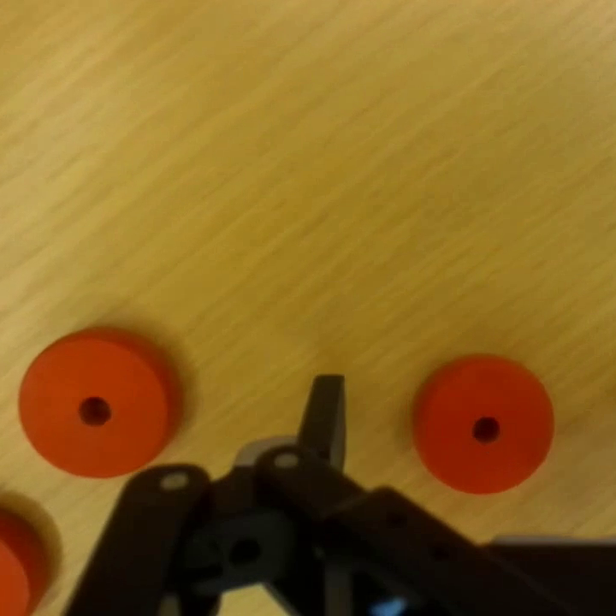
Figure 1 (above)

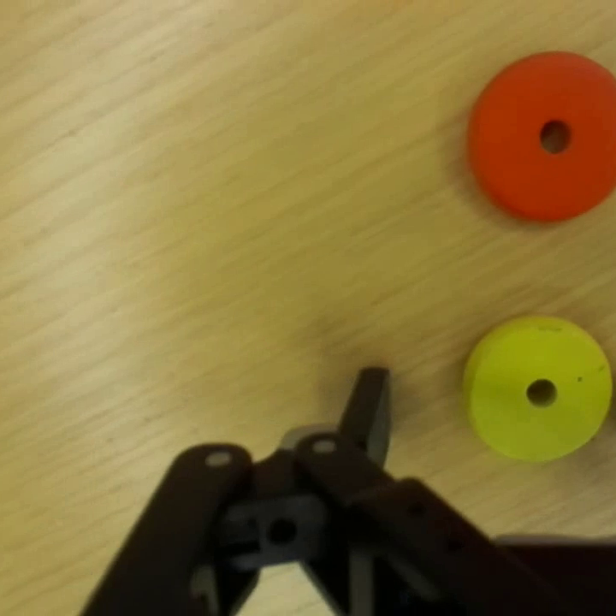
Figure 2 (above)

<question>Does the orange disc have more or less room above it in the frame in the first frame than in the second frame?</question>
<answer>More</answer>
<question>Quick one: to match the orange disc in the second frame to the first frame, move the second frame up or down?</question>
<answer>Down</answer>
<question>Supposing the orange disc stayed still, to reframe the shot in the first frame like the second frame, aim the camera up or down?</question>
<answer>Down</answer>
